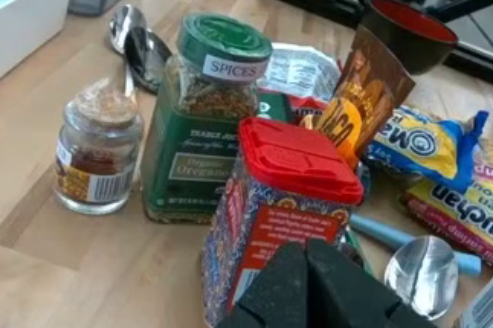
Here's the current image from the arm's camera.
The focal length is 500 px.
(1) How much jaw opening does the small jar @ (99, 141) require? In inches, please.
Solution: 1.5 inches.
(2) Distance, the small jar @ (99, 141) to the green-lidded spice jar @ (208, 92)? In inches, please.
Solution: 2.3 inches.
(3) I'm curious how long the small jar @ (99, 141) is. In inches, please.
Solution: 2.7 inches.
